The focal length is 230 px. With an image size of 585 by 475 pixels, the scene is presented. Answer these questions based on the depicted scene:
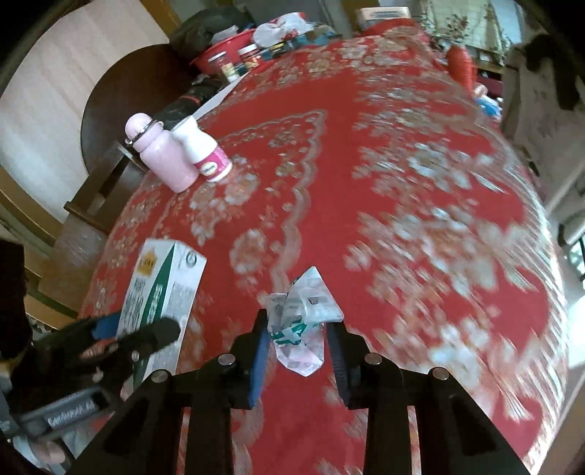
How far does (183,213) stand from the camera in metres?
0.316

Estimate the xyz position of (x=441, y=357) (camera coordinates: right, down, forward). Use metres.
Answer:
(0.099, 0.066, 0.118)

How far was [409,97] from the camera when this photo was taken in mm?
270

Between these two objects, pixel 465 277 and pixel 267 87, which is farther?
pixel 267 87

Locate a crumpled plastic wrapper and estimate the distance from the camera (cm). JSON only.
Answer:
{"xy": [299, 321], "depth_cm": 9.4}

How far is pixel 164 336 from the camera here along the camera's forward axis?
11.7 centimetres

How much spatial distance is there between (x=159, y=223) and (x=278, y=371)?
1.062 ft

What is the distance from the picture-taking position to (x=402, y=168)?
8.03 inches

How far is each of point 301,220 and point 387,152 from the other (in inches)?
5.15

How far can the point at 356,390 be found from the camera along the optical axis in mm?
67

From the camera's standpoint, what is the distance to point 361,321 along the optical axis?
15.3 cm

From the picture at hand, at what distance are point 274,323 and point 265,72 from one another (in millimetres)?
792

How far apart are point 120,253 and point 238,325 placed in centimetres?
36.9

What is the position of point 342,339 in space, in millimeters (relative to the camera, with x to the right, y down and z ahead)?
(20, 34, 91)

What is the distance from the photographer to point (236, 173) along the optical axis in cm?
31.1

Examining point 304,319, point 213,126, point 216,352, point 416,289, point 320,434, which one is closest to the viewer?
point 304,319

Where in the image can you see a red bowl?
(231,54)

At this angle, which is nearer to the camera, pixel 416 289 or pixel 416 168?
pixel 416 289

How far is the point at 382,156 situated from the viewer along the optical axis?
221 mm
